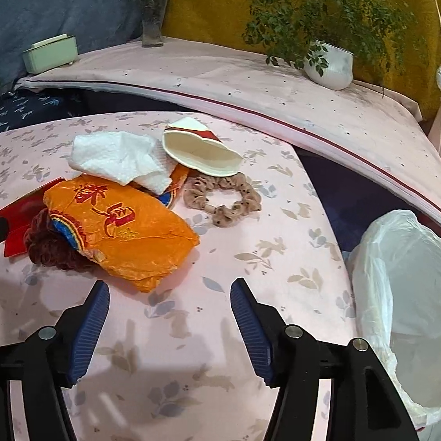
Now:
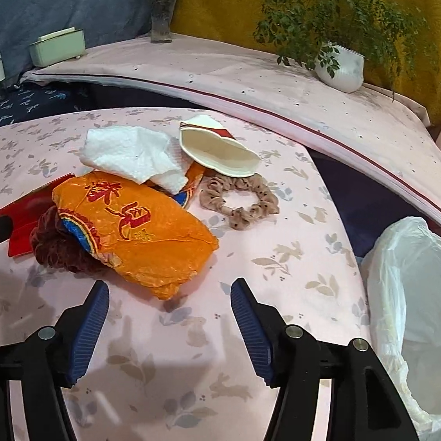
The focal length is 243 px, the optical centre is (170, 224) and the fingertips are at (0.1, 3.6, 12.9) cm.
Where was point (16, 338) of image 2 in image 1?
[14, 336]
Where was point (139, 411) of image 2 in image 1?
[126, 400]
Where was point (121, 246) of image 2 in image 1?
[106, 243]
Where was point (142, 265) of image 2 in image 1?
[125, 260]
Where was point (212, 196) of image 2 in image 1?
[195, 195]
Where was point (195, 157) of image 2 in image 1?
[179, 159]
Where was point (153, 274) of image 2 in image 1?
[135, 268]
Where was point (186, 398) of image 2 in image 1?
[170, 387]
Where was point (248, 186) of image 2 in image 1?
[231, 184]
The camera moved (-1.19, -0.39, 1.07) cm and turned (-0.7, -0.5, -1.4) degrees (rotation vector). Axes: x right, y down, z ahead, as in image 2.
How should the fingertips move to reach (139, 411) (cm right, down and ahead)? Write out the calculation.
Same point in image 1: (126, 400)
Lens distortion: too large to triangulate
Depth by eye ≈ 12.2 cm
Right of the camera ≈ -2.0 cm
Down from the camera ≈ 12.1 cm
Offset = (right, down, depth) - fingertips = (-2.0, 12.1, 12.2) - (0.1, 3.6, 12.9) = (-2.1, 8.5, -0.7) cm
Between the fingers? no
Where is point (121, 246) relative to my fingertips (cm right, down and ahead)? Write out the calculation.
Same point in image 1: (106, 243)
Lens distortion: too large to triangulate
Depth by eye ≈ 15.9 cm
Right of the camera = (x - centre x) * depth / focal length = (121 - 170) * 15.9 / 243 = -3.2 cm
Down from the camera = (y - centre y) * depth / focal length = (246 - 224) * 15.9 / 243 = 1.4 cm
Offset = (right, down, depth) - fingertips = (-3.2, 1.4, 15.9) - (0.1, 3.6, 12.9) = (-3.3, -2.2, 3.0) cm
Between the fingers? no
